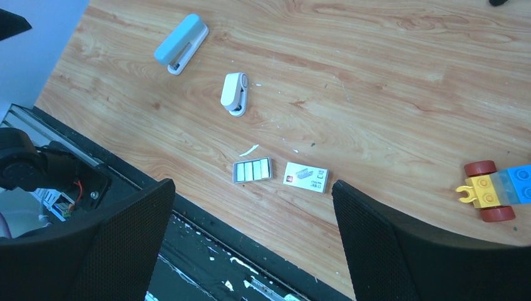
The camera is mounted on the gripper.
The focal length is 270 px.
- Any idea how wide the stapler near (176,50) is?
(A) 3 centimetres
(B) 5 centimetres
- B
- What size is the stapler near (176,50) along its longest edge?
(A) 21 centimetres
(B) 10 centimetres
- B
